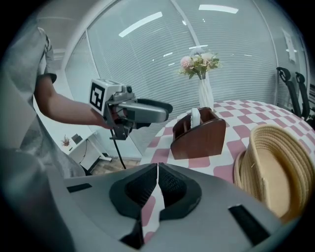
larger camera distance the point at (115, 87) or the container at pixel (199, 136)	container at pixel (199, 136)
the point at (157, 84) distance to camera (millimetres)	658
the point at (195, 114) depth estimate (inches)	6.7
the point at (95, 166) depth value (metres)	1.409
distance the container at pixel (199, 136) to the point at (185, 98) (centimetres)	58.7
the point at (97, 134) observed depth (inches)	54.4
